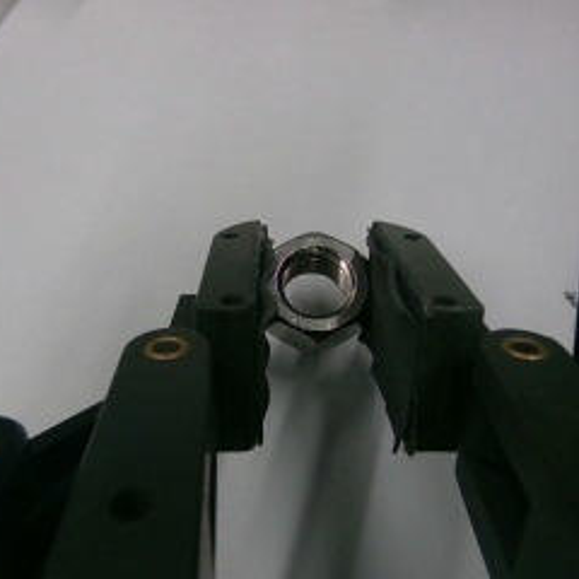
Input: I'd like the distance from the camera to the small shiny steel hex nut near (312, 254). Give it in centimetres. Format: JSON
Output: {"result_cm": 10.3}
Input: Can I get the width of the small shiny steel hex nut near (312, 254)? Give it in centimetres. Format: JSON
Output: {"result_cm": 1.8}
